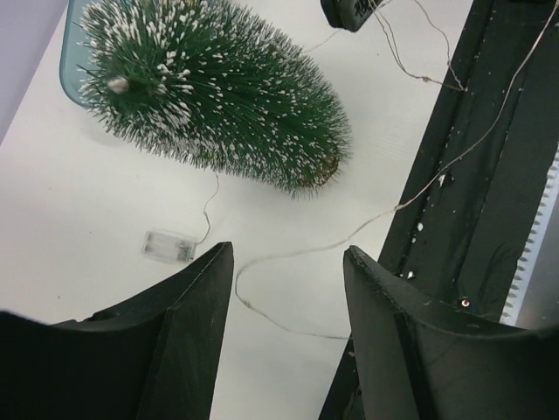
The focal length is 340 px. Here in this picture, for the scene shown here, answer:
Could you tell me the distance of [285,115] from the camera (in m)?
0.207

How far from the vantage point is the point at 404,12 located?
0.469 m

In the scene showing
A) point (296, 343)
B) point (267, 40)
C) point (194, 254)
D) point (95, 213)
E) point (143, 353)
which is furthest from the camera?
point (95, 213)

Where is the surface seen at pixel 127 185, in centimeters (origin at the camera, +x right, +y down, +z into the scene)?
(-24.8, -3.9, 53.7)

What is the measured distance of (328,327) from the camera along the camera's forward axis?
16.55 inches

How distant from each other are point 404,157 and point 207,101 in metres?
0.348

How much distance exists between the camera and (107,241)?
1.730ft

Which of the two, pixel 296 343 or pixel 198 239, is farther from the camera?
pixel 198 239

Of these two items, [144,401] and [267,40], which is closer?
[144,401]

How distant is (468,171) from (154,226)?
435 mm

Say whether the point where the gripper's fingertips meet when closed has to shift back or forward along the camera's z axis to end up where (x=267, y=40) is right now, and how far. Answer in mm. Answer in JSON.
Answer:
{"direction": "forward", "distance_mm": 31}

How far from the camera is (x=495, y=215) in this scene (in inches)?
15.34

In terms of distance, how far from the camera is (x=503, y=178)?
0.394 meters

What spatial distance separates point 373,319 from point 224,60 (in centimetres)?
11.6

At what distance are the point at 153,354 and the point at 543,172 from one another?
45.8cm

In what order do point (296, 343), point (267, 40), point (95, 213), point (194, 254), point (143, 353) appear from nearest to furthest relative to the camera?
point (143, 353)
point (267, 40)
point (296, 343)
point (194, 254)
point (95, 213)

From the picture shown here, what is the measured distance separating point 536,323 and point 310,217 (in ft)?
0.908

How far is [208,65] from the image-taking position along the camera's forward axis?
135mm

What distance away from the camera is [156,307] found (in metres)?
0.081

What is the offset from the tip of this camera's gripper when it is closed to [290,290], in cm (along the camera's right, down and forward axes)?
(0.7, 8.4, 29.1)

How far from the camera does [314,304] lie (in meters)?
0.430

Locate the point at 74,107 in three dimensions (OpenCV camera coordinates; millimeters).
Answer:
(-371, -183, 598)

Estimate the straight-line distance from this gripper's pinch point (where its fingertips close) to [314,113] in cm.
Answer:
13.2

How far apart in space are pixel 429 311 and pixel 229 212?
42.0 cm

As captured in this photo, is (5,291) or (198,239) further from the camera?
(5,291)

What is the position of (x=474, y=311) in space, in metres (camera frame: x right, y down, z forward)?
(0.212, 0.113, 0.376)

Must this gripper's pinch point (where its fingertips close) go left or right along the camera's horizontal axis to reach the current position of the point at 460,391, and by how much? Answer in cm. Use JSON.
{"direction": "right", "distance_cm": 2.7}
